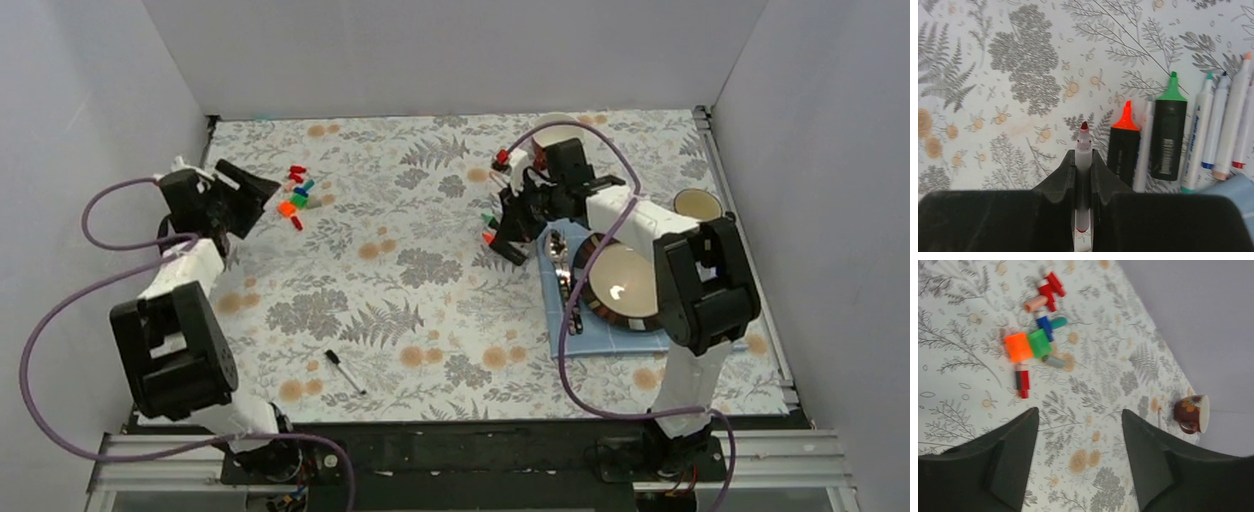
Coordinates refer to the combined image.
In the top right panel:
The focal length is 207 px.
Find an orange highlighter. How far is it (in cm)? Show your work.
Position in the image: (1124, 144)
Opposite edges: (1109, 141), (1139, 145)
Apparent size = √((1139 - 1109)² + (145 - 141)²) = 30 px
Actual size ≈ 2.8 cm
Distance from the camera = focal length · actual size / apparent size = 207 · 2.8 / 30 = 19.3 cm
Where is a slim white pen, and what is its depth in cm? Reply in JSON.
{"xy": [1084, 147], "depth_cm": 11.1}
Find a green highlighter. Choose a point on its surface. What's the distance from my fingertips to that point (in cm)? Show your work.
Where the fingertips would meet: at (1084, 154), depth ≈ 14.9 cm
Green highlighter: at (1168, 136), depth ≈ 18.3 cm
Ahead = object depth - fingertip depth = 18.3 - 14.9 = 3.4 cm
Right of the fingertips ≈ 7.5 cm
Down from the fingertips ≈ -1.2 cm
Distance = √(ahead² + right² + down²) = √(3.4² + 7.5² + (-1.2)²) = 8.3 cm
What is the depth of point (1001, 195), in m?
0.034
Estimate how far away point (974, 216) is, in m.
0.032
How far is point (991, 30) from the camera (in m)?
0.252
